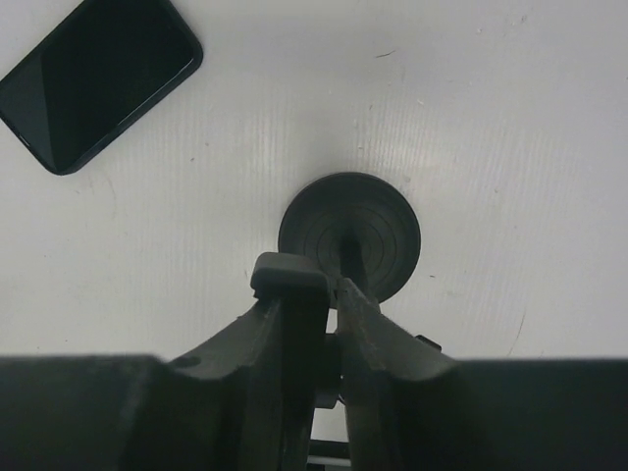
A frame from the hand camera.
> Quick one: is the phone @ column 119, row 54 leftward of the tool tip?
Yep
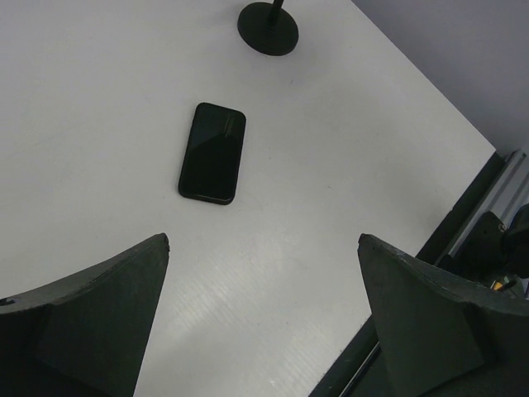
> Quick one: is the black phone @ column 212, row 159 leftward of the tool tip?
Yep
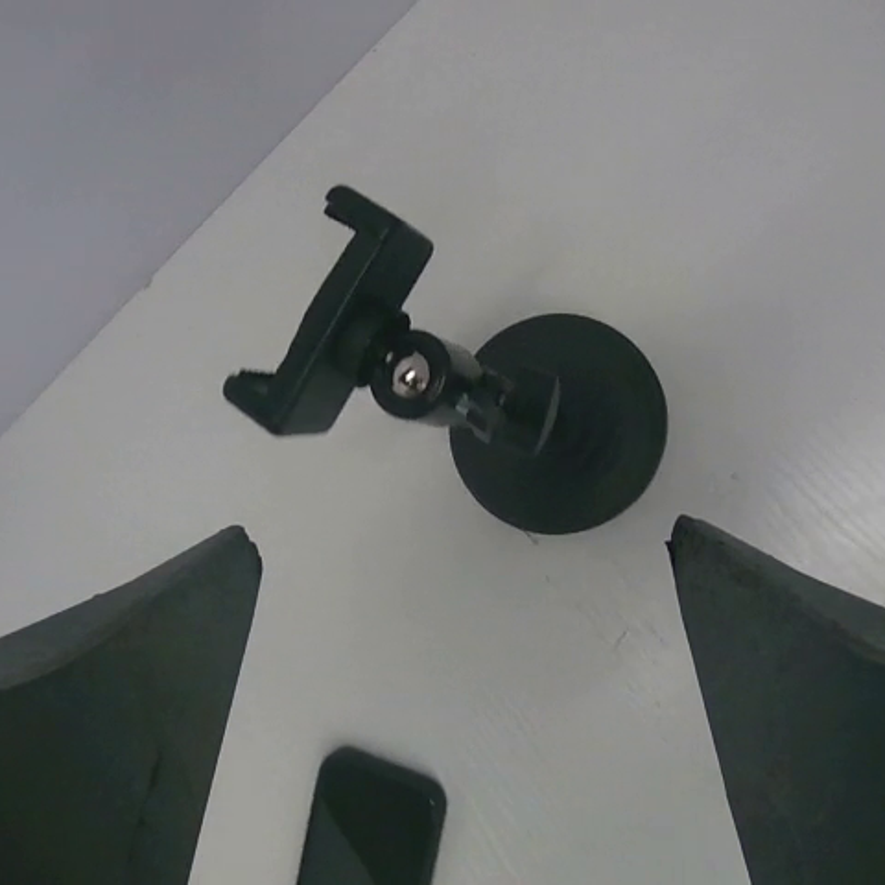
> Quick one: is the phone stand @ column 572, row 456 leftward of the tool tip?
Nope
